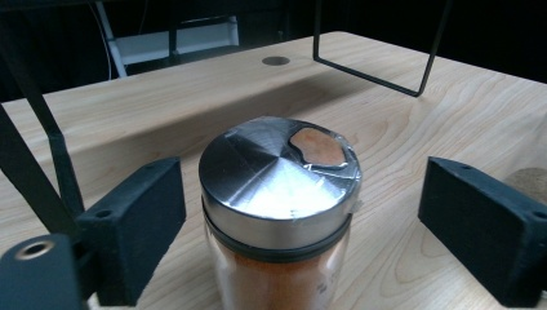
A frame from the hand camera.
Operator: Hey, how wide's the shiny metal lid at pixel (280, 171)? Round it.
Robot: 3 centimeters
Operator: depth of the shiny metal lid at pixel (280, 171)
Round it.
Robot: 6 centimeters
